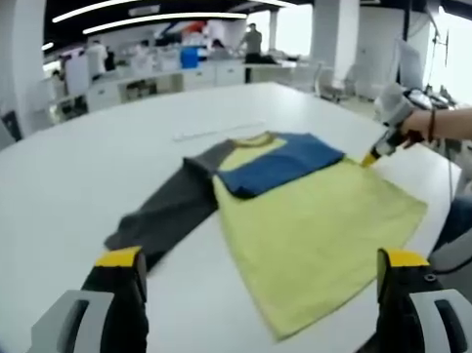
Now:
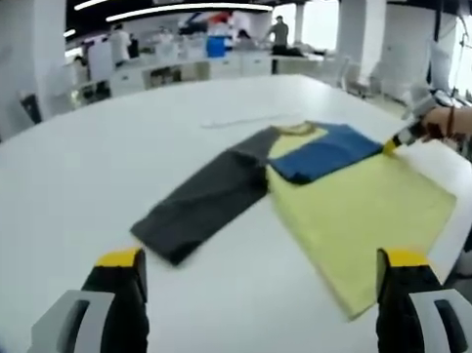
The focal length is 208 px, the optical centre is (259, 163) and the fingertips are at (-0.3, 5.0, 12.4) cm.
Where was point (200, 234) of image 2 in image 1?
[163, 245]
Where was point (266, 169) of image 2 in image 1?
[213, 183]
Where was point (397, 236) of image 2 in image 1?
[353, 248]
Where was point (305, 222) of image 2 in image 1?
[244, 239]
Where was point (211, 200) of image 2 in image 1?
[172, 212]
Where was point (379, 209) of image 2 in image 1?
[335, 219]
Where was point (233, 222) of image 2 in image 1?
[191, 234]
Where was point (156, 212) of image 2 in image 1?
[123, 226]
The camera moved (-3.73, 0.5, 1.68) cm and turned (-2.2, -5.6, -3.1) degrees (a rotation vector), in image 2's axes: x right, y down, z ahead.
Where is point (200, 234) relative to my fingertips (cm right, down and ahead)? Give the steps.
In image 1: (163, 245)
Lens distortion: too large to triangulate
Estimated depth ≈ 25.0 cm
Right of the camera ≈ -7.7 cm
Down from the camera ≈ 9.2 cm
From the fingertips = (right, down, depth) - fingertips = (-7.7, 9.2, 25.0) - (-0.3, 5.0, 12.4) = (-7.4, 4.2, 12.6) cm
Between the fingers? no
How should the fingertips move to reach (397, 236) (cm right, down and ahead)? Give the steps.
In image 1: (353, 248)
Lens distortion: too large to triangulate
Estimated depth ≈ 24.6 cm
Right of the camera ≈ 20.5 cm
Down from the camera ≈ 10.9 cm
From the fingertips = (right, down, depth) - fingertips = (20.5, 10.9, 24.6) - (-0.3, 5.0, 12.4) = (20.8, 5.9, 12.2) cm
Between the fingers? no
